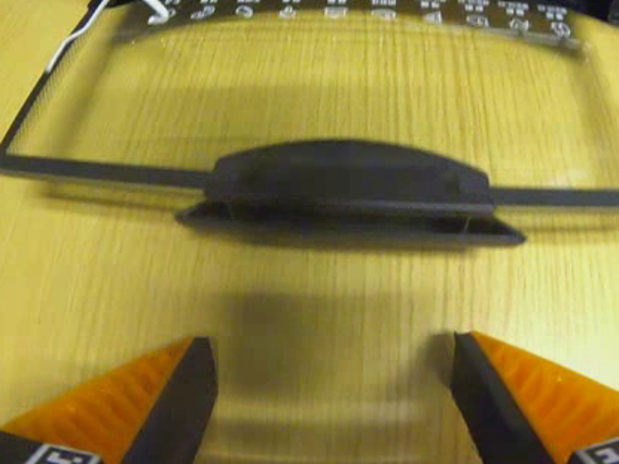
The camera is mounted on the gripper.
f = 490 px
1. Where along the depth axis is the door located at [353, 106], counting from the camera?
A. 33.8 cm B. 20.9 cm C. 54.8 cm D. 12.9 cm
B.
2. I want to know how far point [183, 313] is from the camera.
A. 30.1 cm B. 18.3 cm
B.
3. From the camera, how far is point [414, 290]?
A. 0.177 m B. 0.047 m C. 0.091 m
A.
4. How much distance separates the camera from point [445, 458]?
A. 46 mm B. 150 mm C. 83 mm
B.
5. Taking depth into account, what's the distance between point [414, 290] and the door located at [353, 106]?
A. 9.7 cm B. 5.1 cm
A.
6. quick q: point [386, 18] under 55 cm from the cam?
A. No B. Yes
B.
